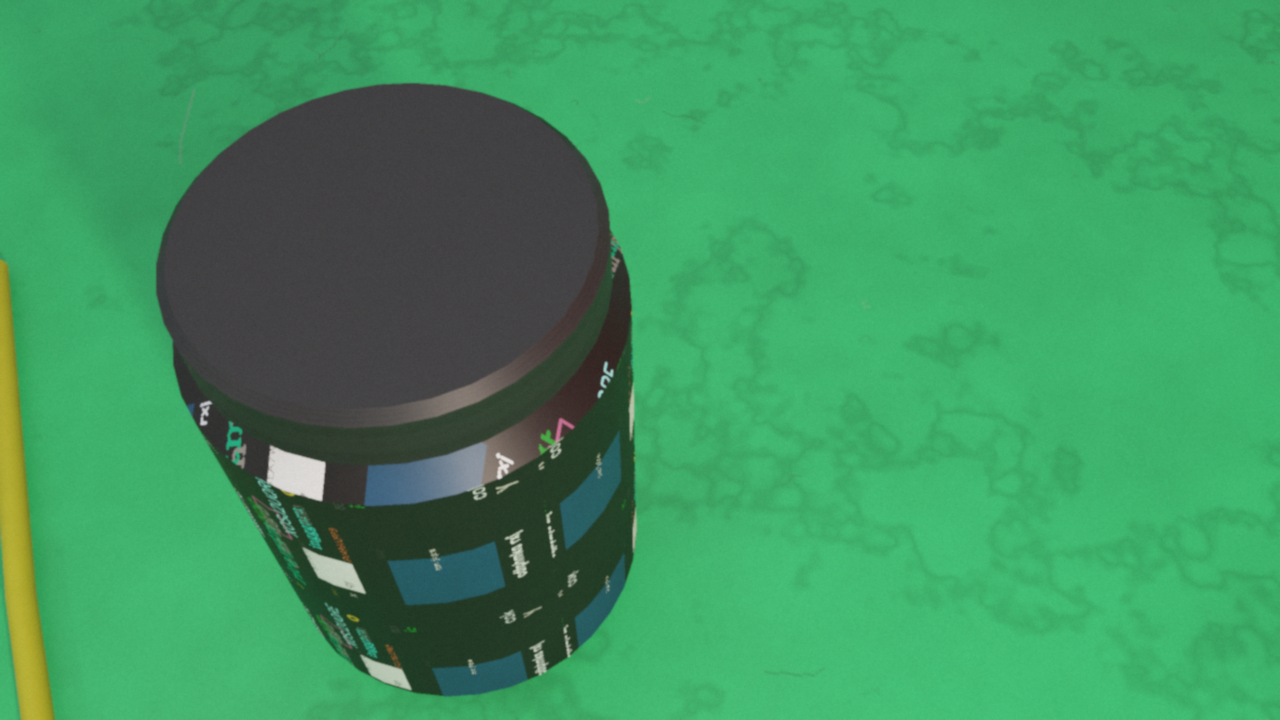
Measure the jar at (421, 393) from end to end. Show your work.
True span ≈ 12.9 cm
Edge pixels: (336, 93), (505, 687)
Span in pixels = √((505 - 336)² + (687 - 93)²) = 618 px
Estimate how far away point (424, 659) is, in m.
0.24
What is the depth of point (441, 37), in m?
0.39
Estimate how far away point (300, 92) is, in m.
0.38
